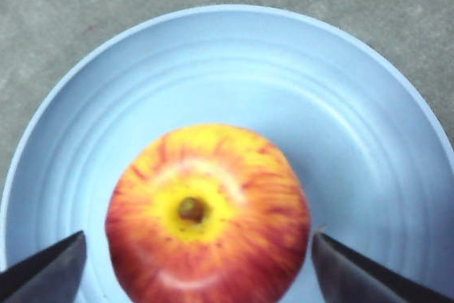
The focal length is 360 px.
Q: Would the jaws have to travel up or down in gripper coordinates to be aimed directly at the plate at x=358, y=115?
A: Up
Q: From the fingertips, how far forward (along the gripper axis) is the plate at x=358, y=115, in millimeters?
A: 58 mm
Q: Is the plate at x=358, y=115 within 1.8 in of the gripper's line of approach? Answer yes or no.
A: No
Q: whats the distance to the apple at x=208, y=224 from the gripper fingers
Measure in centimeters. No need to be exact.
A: 3 cm
